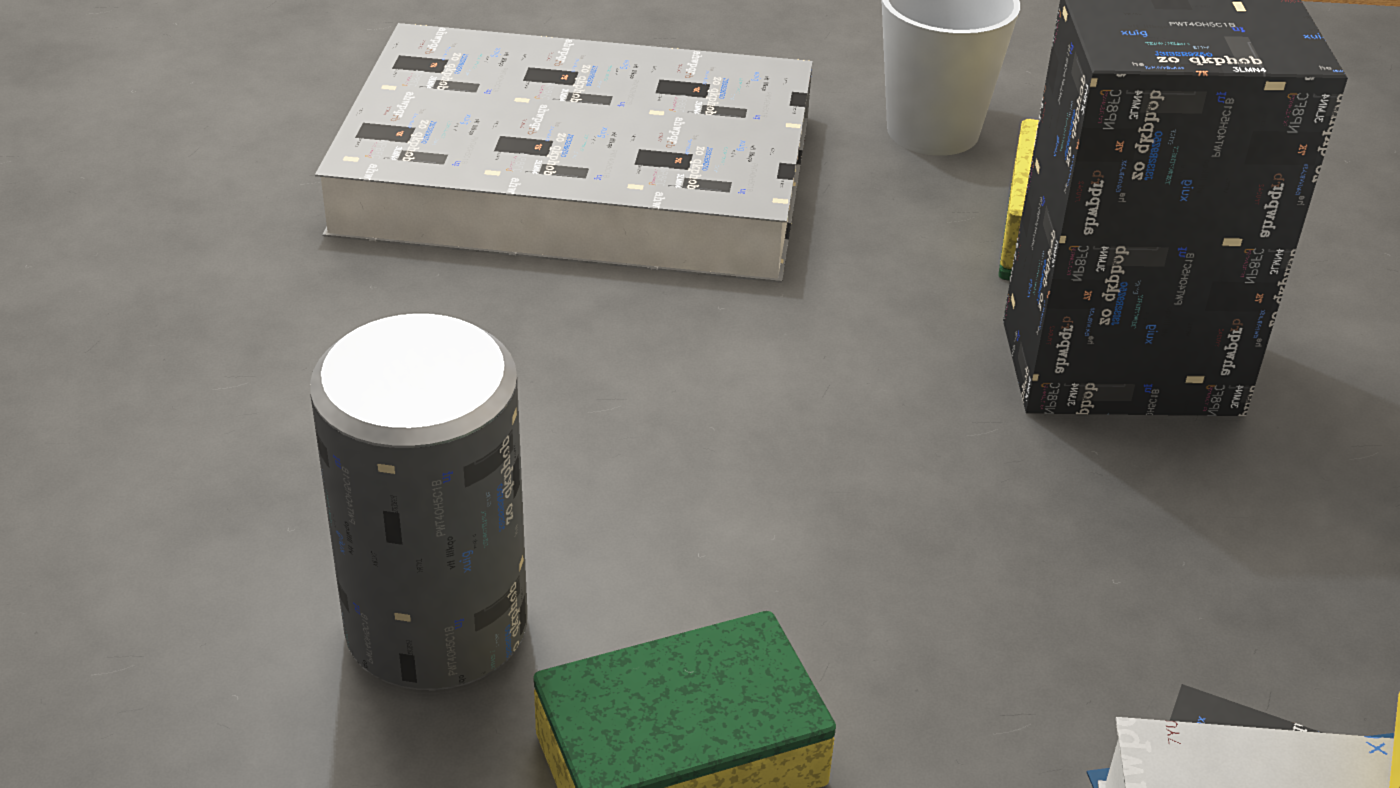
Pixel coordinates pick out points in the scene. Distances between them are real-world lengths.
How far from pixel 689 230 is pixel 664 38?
8.85 inches

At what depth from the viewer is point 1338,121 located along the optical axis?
946mm

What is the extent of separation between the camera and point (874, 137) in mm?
918

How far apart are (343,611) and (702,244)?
0.272 meters

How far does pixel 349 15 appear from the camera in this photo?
3.286ft

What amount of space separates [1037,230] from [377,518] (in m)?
0.313

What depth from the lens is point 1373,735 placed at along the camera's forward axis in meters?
0.597

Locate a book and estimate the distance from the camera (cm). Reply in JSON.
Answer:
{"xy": [573, 152], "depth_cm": 83.3}

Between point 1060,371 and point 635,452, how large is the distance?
180 millimetres

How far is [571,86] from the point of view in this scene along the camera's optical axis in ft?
2.889

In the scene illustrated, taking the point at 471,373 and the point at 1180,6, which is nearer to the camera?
the point at 471,373

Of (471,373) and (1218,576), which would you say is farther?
(1218,576)

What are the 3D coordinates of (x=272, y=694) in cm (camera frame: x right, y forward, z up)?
(-15.0, 61.8, -10.5)

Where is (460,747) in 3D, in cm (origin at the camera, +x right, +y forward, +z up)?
(-8.2, 60.3, -12.1)

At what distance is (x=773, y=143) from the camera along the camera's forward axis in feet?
2.773

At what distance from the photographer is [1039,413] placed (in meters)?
0.749

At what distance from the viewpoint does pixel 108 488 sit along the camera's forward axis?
27.41 inches

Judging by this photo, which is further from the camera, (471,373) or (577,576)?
(577,576)

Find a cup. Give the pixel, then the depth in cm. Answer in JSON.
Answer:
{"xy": [942, 69], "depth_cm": 86.7}
